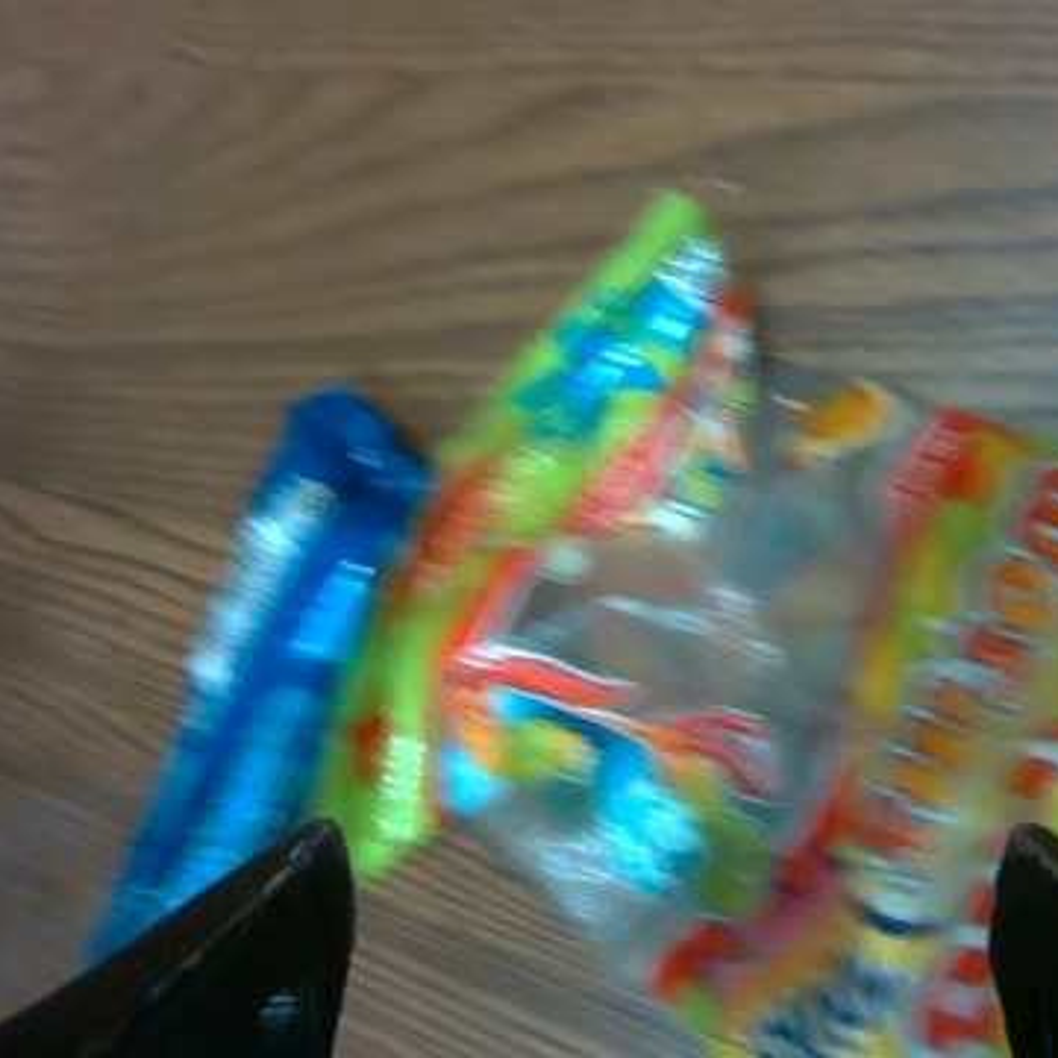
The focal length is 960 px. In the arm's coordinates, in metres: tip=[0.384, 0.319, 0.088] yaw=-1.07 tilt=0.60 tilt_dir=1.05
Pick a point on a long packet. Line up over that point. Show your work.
Long packet: pixel (815, 630)
Going straight down, the gripper lands at: (834, 741)
Gap right in the picture ≈ -0.005 m
Gap up in the picture ≈ 0.021 m
Picture right, in the arm's axes = (cos(yaw), sin(yaw)) = (cos(-1.07), sin(-1.07)) = (0.480, -0.877)
Picture up, in the arm's axes = (-sin(yaw), cos(yaw)) = (0.877, 0.480)
Move = gap right × picture right + gap up × picture up = -0.005 × (0.480, -0.877) + 0.021 × (0.877, 0.480) = (0.016, 0.014) m
Target = tip + move = (0.384, 0.319) + (0.016, 0.014) = (0.400, 0.333) m
Distance to move = √(0.016² + 0.014²) = 0.021 m
Lined up before the move (within 0.02 m)? 0.021 ≥ 0.02, so no
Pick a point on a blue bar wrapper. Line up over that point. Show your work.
Blue bar wrapper: pixel (345, 483)
Going straight down, the gripper lands at: (834, 741)
Gap right in the picture ≈ -0.098 m
Gap up in the picture ≈ 0.050 m
Picture right, in the arm's axes = (cos(yaw), sin(yaw)) = (cos(-1.07), sin(-1.07)) = (0.480, -0.877)
Picture up, in the arm's axes = (-sin(yaw), cos(yaw)) = (0.877, 0.480)
Move = gap right × picture right + gap up × picture up = -0.098 × (0.480, -0.877) + 0.050 × (0.877, 0.480) = (-0.003, 0.110) m
Target = tip + move = (0.384, 0.319) + (-0.003, 0.110) = (0.381, 0.429) m
Distance to move = √((-0.003)² + 0.110²) = 0.110 m
Lined up before the move (within 0.02 m)? 0.110 ≥ 0.02, so no
